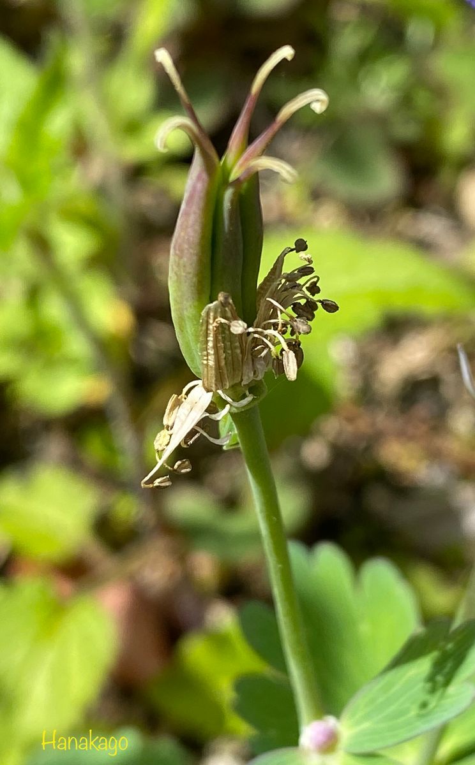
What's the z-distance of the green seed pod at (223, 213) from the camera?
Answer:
8 centimeters
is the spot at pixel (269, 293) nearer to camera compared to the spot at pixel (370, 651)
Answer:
yes
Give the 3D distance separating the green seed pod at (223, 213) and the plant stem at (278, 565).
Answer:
3 centimeters
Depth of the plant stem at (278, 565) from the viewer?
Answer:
10 centimeters
